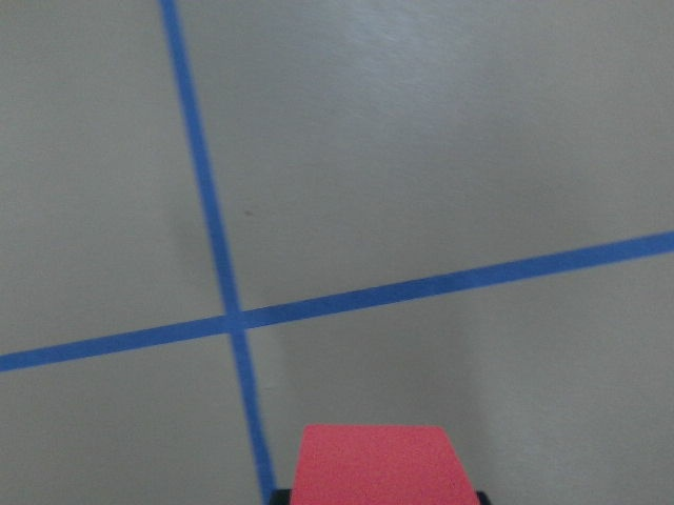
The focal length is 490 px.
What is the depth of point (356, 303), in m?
0.261
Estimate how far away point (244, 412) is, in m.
0.268
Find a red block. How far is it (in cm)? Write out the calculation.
Position in the image: (352, 465)
Opposite edges: (298, 465), (461, 465)
Apparent span = 461 - 298 = 163 px
True span ~ 4.9 cm
Depth = focal length * true span / apparent span = 490 * 4.9 / 163 = 14.7 cm
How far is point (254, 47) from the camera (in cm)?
27.1
